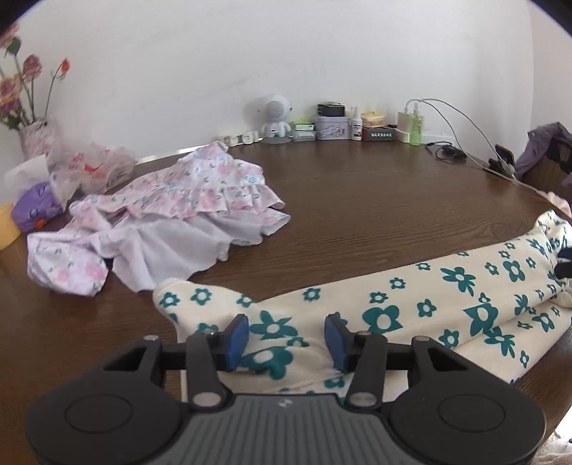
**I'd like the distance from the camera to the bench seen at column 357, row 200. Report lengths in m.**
0.353 metres.

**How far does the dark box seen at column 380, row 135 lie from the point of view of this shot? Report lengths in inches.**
25.5 inches.

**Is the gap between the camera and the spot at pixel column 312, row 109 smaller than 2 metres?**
Yep.

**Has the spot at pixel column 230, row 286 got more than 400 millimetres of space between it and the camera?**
Nope.

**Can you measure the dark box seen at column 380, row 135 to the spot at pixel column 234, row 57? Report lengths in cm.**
45.2 centimetres.

